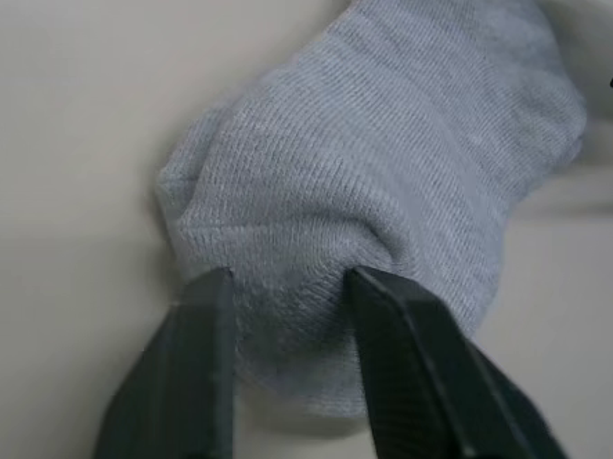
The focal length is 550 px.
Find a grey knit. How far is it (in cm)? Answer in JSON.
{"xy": [385, 151], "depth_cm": 12.2}
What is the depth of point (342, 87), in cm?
13.1
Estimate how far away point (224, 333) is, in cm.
7.3
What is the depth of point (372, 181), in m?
0.105
